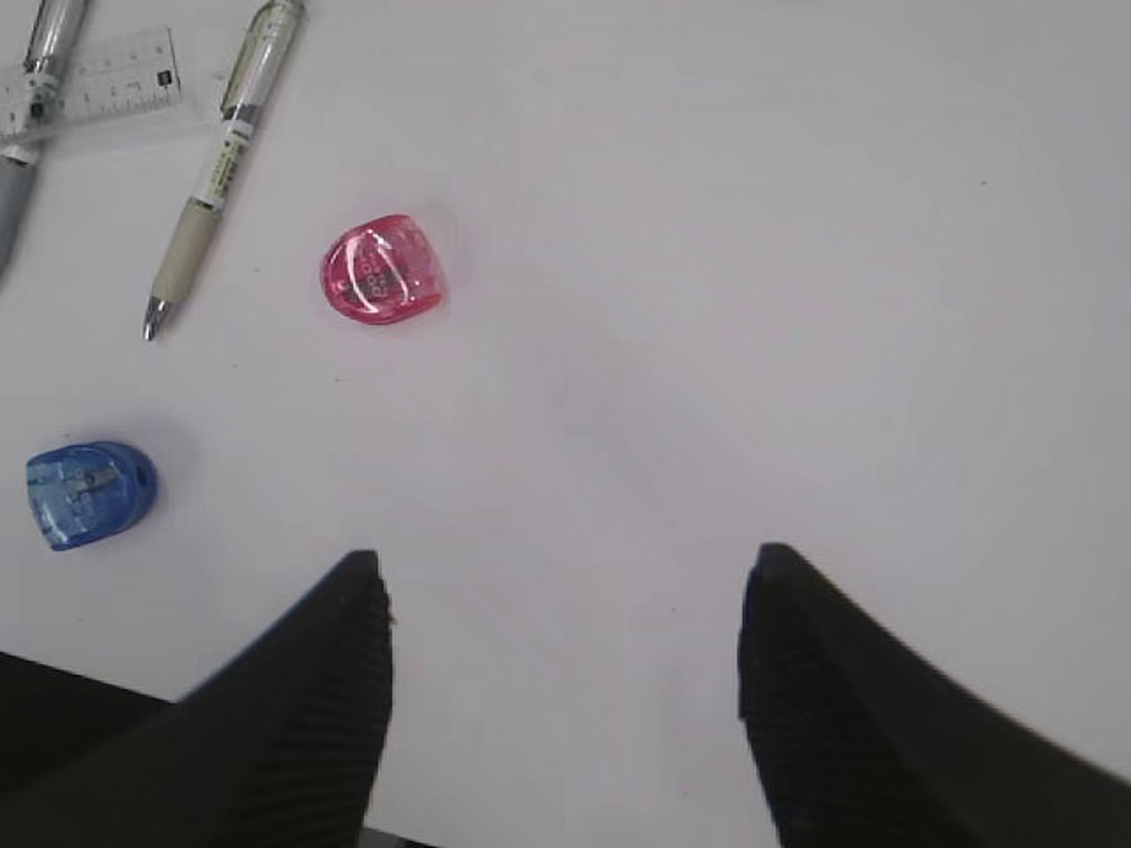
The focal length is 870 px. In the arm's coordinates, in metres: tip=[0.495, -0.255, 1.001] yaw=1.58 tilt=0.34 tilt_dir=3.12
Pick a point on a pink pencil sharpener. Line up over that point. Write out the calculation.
Pink pencil sharpener: pixel (382, 278)
Where the gripper would land: (543, 408)
Gap right in the image ~ -0.059 m
Gap up in the image ~ 0.051 m
Image right, in the arm's axes = (cos(yaw), sin(yaw)) = (cos(1.58), sin(1.58)) = (-0.009, 1.000)
Image up, in the arm's axes = (-sin(yaw), cos(yaw)) = (-1.000, -0.009)
Move = gap right * image right + gap up * image up = -0.059 * (-0.009, 1.000) + 0.051 * (-1.000, -0.009) = (-0.050, -0.059) m
Target = tip + move = (0.495, -0.255) + (-0.050, -0.059) = (0.445, -0.314) m
Length of the move = sqrt((-0.050)**2 + (-0.059)**2) = 0.077 m
Lined up before moving (within 0.02 m)? 0.077 >= 0.02, so no
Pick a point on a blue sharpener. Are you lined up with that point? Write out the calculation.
Blue sharpener: pixel (92, 490)
Where the gripper would land: (543, 408)
Gap right in the image ~ -0.162 m
Gap up in the image ~ -0.026 m
Image right, in the arm's axes = (cos(yaw), sin(yaw)) = (cos(1.58), sin(1.58)) = (-0.009, 1.000)
Image up, in the arm's axes = (-sin(yaw), cos(yaw)) = (-1.000, -0.009)
Move = gap right * image right + gap up * image up = -0.162 * (-0.009, 1.000) + (-0.026) * (-1.000, -0.009) = (0.027, -0.162) m
Target = tip + move = (0.495, -0.255) + (0.027, -0.162) = (0.522, -0.417) m
Length of the move = sqrt(0.027**2 + (-0.162)**2) = 0.164 m
Lined up (within 0.02 m)? 0.164 >= 0.02, so no
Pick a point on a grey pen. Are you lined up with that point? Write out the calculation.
Grey pen: pixel (48, 34)
Where the gripper would land: (543, 408)
Gap right in the image ~ -0.181 m
Gap up in the image ~ 0.140 m
Image right, in the arm's axes = (cos(yaw), sin(yaw)) = (cos(1.58), sin(1.58)) = (-0.009, 1.000)
Image up, in the arm's axes = (-sin(yaw), cos(yaw)) = (-1.000, -0.009)
Move = gap right * image right + gap up * image up = -0.181 * (-0.009, 1.000) + 0.140 * (-1.000, -0.009) = (-0.138, -0.182) m
Target = tip + move = (0.495, -0.255) + (-0.138, -0.182) = (0.357, -0.437) m
Length of the move = sqrt((-0.138)**2 + (-0.182)**2) = 0.228 m
Lined up (within 0.02 m)? 0.228 >= 0.02, so no
